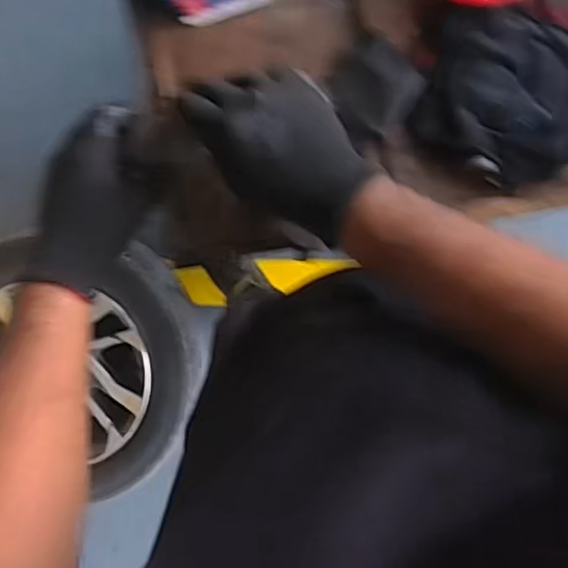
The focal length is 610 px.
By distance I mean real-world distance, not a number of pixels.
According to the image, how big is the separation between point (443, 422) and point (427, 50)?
327mm

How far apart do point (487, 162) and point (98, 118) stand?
12.50 inches

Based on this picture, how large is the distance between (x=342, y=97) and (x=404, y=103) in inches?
2.12

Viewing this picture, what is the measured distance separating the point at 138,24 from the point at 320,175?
258mm

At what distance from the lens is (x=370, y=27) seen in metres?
0.51

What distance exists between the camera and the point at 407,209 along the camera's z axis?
1.266 ft

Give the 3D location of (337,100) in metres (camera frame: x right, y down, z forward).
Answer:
(0.048, -0.165, 0.529)

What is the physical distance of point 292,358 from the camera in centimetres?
37.3

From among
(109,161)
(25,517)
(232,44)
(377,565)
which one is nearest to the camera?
(377,565)

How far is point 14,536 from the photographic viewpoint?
368mm

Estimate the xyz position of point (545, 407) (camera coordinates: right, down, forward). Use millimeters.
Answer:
(138, 63, 341)

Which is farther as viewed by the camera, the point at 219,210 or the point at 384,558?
the point at 219,210

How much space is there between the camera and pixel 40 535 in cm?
38.3

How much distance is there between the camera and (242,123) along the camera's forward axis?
40.1 cm

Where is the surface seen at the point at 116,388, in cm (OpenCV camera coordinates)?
(-35.1, 21.1, 129.7)

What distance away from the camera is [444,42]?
0.50 m

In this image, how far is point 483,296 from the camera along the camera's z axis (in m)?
0.36

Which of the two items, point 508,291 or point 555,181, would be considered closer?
point 508,291

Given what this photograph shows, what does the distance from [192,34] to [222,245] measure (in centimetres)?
19.6

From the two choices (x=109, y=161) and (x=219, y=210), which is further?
(x=219, y=210)

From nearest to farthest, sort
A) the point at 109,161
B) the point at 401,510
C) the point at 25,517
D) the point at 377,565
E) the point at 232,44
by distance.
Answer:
the point at 377,565 → the point at 401,510 → the point at 25,517 → the point at 109,161 → the point at 232,44

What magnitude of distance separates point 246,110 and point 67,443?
0.25 m

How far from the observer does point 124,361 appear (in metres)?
1.29
